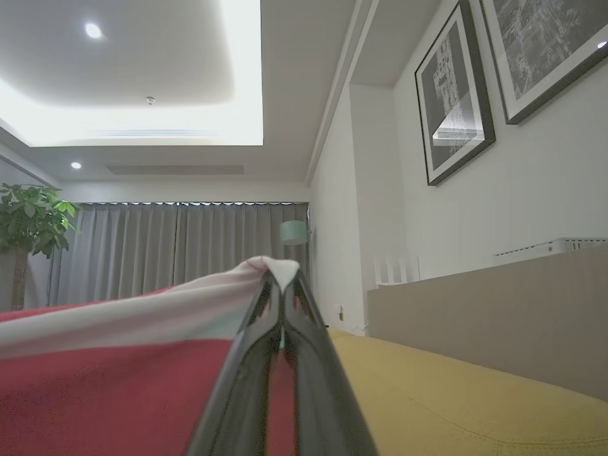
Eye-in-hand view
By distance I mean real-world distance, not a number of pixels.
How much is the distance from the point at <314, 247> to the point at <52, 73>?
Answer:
2.73 m
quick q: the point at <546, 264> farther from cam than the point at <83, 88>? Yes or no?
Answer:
No
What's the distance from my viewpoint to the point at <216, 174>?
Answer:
3.66 m
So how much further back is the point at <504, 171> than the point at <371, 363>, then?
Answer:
0.29 m
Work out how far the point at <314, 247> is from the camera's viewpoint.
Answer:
3.42 m
